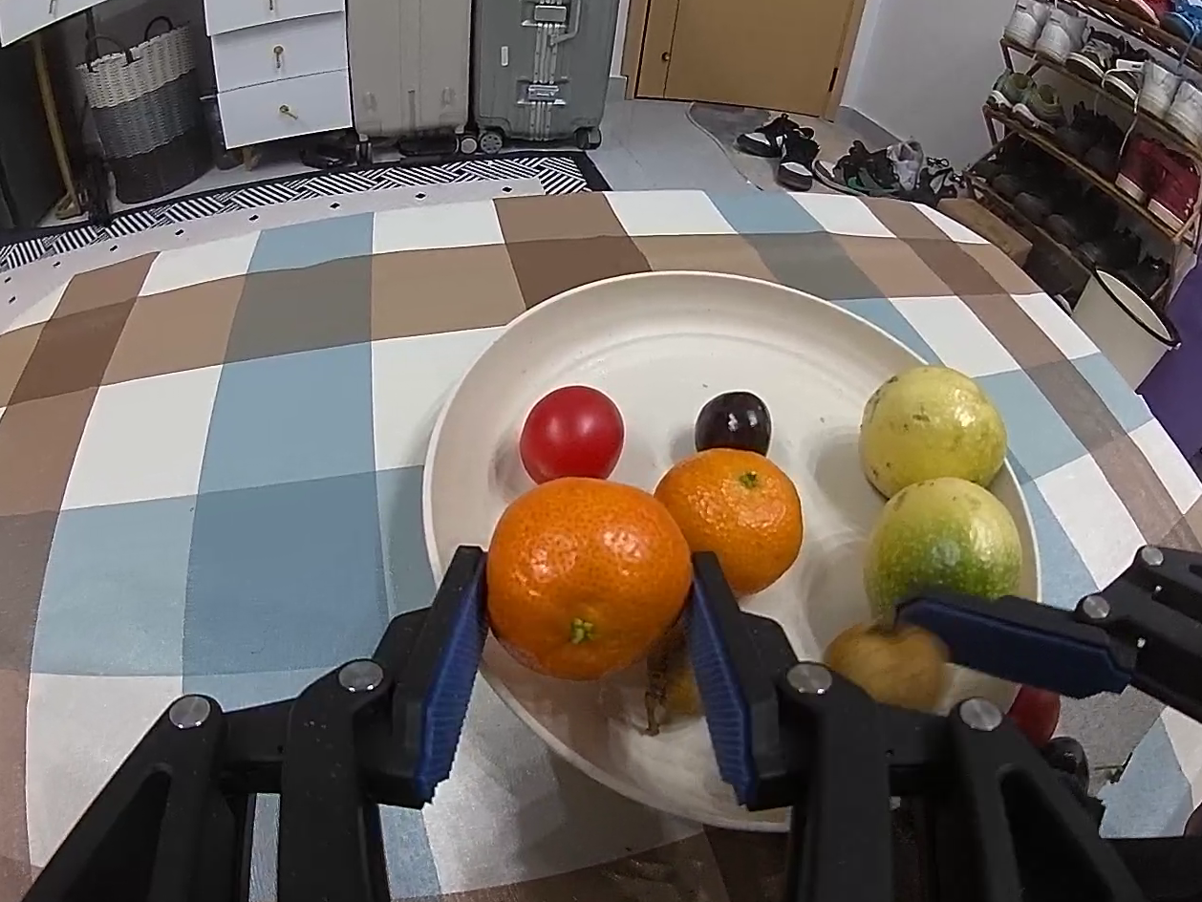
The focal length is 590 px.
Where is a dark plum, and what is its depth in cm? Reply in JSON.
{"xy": [732, 423], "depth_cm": 17.7}
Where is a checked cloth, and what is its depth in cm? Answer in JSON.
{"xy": [125, 483], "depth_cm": 16.5}
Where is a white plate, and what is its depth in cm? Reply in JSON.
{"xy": [679, 331], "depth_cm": 22.9}
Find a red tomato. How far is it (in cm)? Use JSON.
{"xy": [571, 433], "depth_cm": 16.1}
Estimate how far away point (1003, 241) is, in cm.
113.3
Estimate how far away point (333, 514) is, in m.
0.171
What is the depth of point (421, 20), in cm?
115.2
